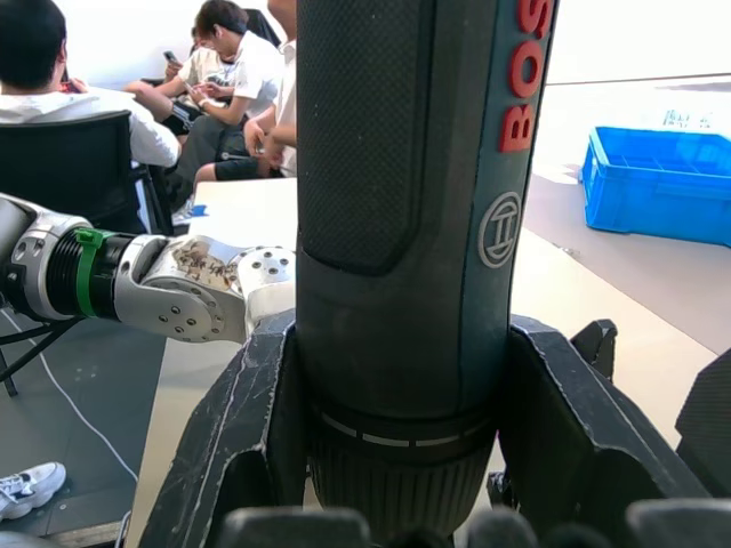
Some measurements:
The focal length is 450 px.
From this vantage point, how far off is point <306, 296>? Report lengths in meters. 0.070
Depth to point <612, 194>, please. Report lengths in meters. 0.524
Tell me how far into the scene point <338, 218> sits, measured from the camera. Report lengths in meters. 0.061
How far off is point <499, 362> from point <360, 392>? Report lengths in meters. 0.023
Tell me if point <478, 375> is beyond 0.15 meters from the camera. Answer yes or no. No.
